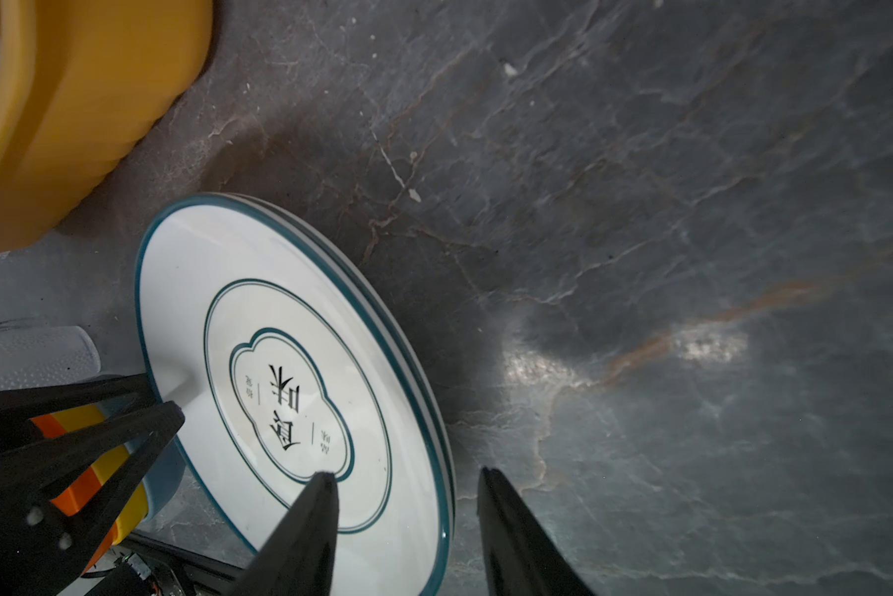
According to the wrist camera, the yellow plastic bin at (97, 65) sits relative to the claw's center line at 10.2cm up.
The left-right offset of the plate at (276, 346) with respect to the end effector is 6.2cm to the left.
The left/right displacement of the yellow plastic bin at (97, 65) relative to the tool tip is 10.3cm to the left.
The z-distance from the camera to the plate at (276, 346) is 16.4cm.
